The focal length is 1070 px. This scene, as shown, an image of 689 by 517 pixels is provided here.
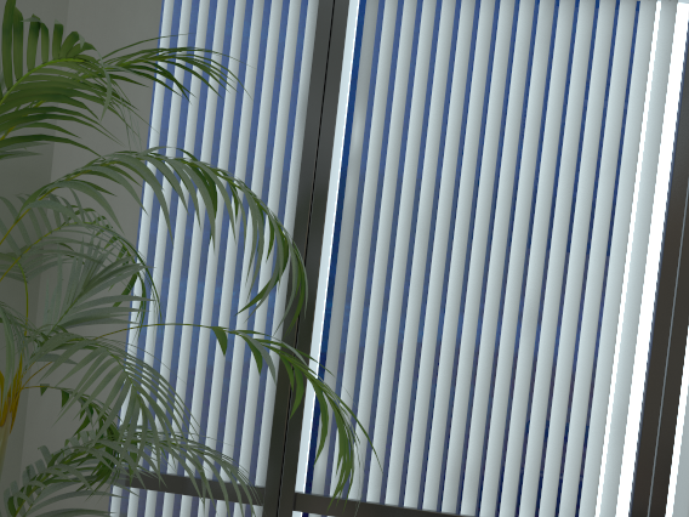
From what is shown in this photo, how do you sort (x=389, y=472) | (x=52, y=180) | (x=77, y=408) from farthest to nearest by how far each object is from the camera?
(x=389, y=472) > (x=77, y=408) > (x=52, y=180)

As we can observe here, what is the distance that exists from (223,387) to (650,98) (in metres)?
2.18

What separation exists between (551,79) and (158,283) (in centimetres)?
190

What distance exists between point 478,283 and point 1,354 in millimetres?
1900

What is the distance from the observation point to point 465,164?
455 centimetres

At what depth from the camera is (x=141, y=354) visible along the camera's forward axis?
4810 millimetres

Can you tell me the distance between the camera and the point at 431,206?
4.53 m

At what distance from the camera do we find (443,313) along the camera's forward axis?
4.54 metres

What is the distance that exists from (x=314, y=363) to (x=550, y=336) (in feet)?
3.30

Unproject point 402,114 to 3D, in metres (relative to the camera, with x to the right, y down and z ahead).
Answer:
(0.25, -0.60, 4.60)

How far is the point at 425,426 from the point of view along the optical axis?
445cm

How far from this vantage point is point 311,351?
4501mm

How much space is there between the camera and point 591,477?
431 centimetres

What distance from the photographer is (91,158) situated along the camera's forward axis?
4.17m

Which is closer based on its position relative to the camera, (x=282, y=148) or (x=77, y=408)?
(x=77, y=408)

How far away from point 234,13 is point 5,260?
172 cm

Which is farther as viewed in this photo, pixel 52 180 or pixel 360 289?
pixel 360 289

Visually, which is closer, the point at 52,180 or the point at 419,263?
the point at 52,180

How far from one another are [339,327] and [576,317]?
3.29 ft

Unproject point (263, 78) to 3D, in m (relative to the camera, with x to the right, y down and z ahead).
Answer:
(-0.35, -0.78, 4.78)

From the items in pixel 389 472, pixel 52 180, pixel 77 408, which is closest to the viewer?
pixel 52 180

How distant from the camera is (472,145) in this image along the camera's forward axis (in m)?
4.53

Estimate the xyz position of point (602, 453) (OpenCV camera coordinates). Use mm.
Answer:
(1054, 793, 4281)
